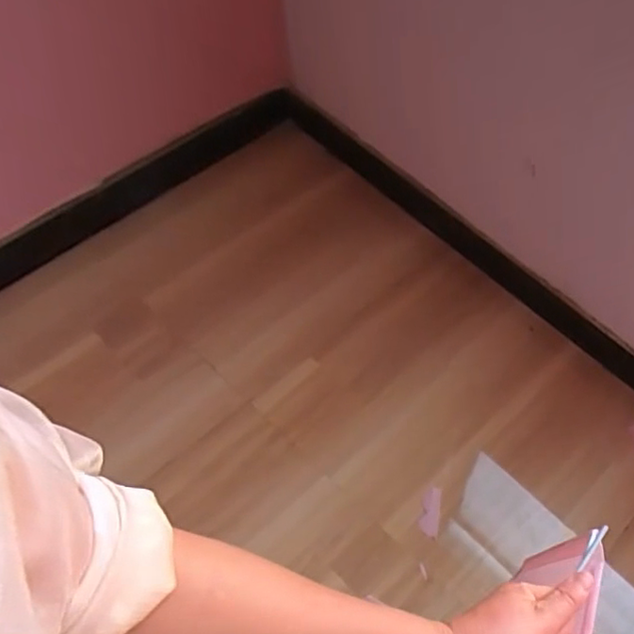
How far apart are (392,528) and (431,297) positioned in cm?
57.2

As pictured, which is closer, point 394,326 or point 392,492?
point 392,492

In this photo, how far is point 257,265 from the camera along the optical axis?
1.590 metres

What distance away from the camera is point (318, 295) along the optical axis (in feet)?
4.992

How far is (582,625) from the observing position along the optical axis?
0.327 meters

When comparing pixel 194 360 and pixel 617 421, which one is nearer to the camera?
pixel 617 421

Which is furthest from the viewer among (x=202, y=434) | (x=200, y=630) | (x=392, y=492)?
(x=202, y=434)

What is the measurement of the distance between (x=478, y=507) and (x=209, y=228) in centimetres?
97.5

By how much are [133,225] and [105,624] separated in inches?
60.35

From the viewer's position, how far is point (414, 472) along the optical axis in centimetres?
122.0

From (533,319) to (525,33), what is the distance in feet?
2.048

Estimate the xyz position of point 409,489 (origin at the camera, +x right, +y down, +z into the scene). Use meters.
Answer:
(0.192, 0.365, 1.207)

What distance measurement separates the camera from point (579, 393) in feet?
4.208

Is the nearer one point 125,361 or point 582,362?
point 582,362

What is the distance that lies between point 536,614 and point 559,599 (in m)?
0.023

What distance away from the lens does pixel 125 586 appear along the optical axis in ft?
0.926

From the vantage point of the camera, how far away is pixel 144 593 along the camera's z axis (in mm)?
287

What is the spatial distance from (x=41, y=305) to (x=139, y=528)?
141.0 centimetres

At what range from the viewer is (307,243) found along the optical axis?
159.3 centimetres

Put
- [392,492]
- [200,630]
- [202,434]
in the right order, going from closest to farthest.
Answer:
1. [200,630]
2. [392,492]
3. [202,434]

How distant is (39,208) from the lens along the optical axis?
1.707 meters

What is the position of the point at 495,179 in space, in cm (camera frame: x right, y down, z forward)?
(37.6, -27.4, 128.2)

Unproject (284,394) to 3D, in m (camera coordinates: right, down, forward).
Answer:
(-0.067, 0.187, 1.395)
